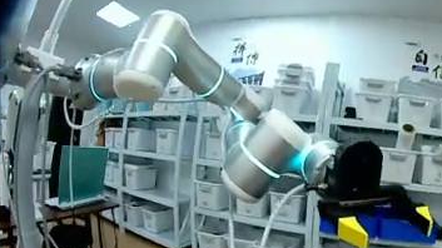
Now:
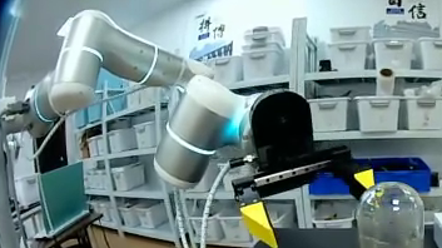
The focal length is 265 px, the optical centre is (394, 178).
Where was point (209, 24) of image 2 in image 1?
[244, 50]
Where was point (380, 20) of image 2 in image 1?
[405, 76]
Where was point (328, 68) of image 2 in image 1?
[353, 115]
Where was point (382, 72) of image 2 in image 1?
[404, 126]
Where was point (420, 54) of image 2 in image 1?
[439, 114]
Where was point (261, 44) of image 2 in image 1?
[293, 81]
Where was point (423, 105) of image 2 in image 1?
[438, 162]
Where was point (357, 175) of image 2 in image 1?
[418, 209]
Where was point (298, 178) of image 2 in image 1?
[367, 207]
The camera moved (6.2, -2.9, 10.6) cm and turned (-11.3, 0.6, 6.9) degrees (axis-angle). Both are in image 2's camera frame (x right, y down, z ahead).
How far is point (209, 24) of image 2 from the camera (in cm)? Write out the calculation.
Match in image 1: (244, 50)
Lens distortion: too large to triangulate
Depth by eye ≈ 188.5 cm
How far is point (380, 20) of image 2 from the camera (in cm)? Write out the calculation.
Match in image 1: (405, 76)
Lens distortion: too large to triangulate
Depth by eye ≈ 205.4 cm
